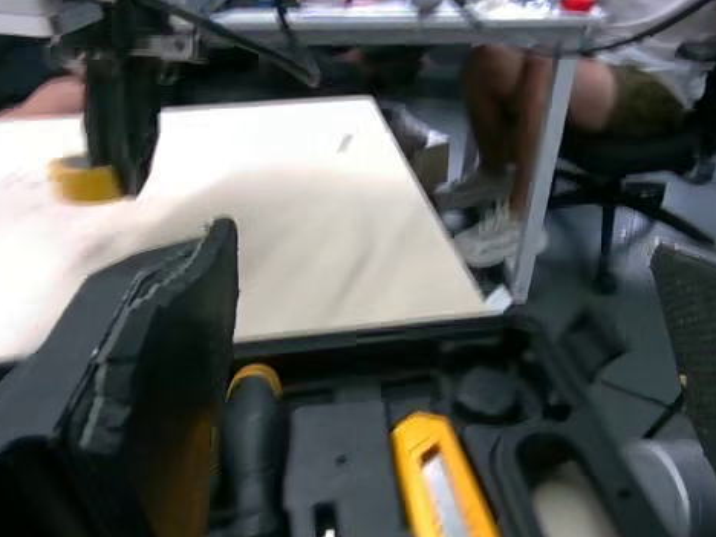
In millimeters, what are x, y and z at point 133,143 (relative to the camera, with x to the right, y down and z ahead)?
(-120, -67, 337)

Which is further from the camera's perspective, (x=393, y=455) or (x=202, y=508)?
(x=393, y=455)

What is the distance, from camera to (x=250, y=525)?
0.20 metres

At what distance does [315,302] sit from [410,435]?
0.15m

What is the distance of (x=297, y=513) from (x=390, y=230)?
271mm

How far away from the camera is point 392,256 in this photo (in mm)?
414

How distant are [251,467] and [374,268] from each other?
206 mm

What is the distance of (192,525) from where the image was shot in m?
0.07

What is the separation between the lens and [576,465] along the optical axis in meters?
0.22

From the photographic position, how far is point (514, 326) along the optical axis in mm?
267

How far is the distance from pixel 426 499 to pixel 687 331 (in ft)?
0.47

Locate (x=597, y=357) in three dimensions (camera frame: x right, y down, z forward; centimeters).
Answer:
(10.2, 3.8, 24.7)

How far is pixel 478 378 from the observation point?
0.26 m

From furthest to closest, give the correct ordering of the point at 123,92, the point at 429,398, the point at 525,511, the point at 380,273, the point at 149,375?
1. the point at 380,273
2. the point at 123,92
3. the point at 429,398
4. the point at 525,511
5. the point at 149,375

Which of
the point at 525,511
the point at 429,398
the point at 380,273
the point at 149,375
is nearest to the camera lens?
the point at 149,375

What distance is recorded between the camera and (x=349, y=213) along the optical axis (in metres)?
0.47

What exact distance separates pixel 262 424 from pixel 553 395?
11.9 centimetres

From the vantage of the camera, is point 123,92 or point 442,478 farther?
point 123,92

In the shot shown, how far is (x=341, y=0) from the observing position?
1.23m

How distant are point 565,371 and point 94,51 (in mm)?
267

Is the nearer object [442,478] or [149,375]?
[149,375]

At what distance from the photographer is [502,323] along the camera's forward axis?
269mm

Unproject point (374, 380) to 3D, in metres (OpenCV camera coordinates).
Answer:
(0.007, 0.050, 0.267)
